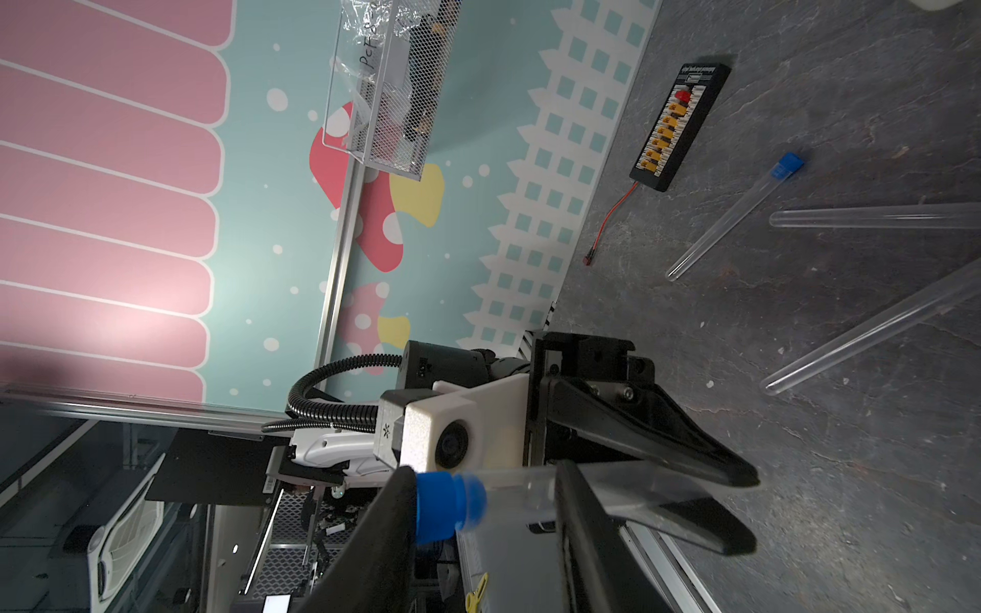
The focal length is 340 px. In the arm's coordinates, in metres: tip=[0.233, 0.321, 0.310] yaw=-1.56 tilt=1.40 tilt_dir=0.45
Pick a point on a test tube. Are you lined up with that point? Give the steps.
Test tube: at (792, 162)
Where the gripper would land if lowered vertically: (485, 492)
Gap right in the picture ≈ 0.032 m
Gap up in the picture ≈ 0.263 m
Picture right, in the arm's axes = (cos(yaw), sin(yaw)) = (cos(-1.56), sin(-1.56)) = (0.011, -1.000)
Picture up, in the arm's axes = (-sin(yaw), cos(yaw)) = (1.000, 0.011)
Move = gap right * picture right + gap up * picture up = 0.032 * (0.011, -1.000) + 0.263 * (1.000, 0.011) = (0.263, -0.029) m
New position = tip + move = (0.233, 0.321) + (0.263, -0.029) = (0.496, 0.292) m
Length of the move = sqrt(0.263^2 + (-0.029)^2) = 0.265 m
Lined up (within 0.02 m)? 0.265 >= 0.02, so no
